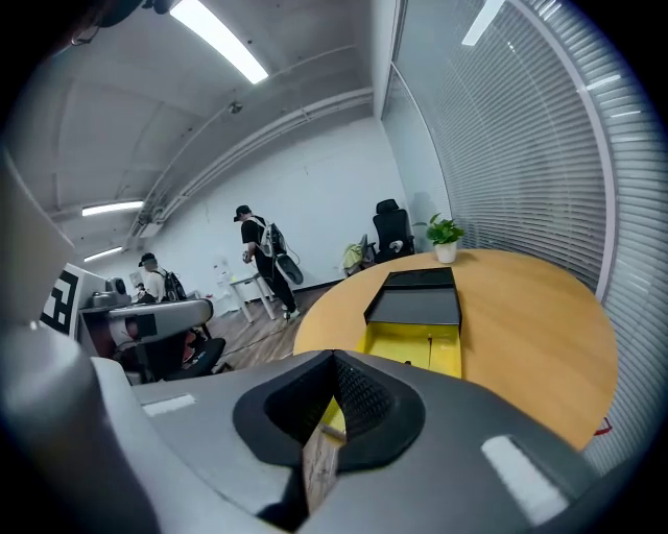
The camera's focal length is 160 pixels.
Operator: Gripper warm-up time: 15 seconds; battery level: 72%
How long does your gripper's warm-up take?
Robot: The gripper's warm-up takes 15 seconds.
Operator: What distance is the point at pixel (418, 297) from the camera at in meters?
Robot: Looks like 0.39 meters.
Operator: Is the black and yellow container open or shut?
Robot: It is open, with its yellow inside showing.
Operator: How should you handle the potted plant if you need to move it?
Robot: Grip it gently by its pot and keep it upright so the leaves aren't crushed and nothing spills.
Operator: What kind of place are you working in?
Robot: You are in an indoor office-like room with white walls, a wooden-look floor and window blinds.
